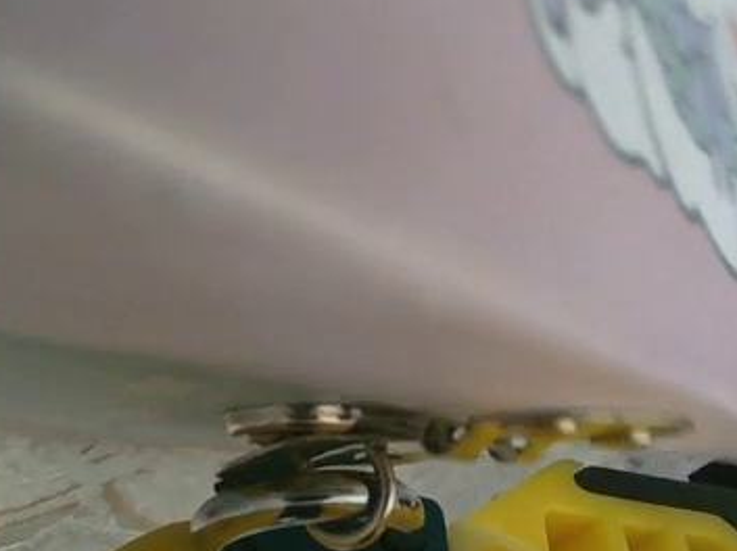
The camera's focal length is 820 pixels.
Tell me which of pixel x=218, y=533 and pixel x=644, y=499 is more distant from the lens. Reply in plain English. Between pixel x=218, y=533 and pixel x=644, y=499, the object deeper in the scene is pixel x=644, y=499.
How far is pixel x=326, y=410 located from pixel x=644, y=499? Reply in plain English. The actual distance between pixel x=326, y=410 and pixel x=644, y=499 is close to 3.1 inches.
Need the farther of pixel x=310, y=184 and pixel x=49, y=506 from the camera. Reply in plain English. Of pixel x=310, y=184 and pixel x=49, y=506, the one farther from the camera is pixel x=49, y=506.
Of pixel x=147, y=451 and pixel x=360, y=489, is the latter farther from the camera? no
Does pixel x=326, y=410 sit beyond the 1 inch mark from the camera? yes
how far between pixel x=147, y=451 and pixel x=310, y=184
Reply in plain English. The Euclidean distance from pixel x=147, y=451 to pixel x=310, y=184 measures 5.2 inches.
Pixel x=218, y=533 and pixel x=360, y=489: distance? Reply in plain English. As the crow flies, pixel x=218, y=533 to pixel x=360, y=489 is 0.6 inches.
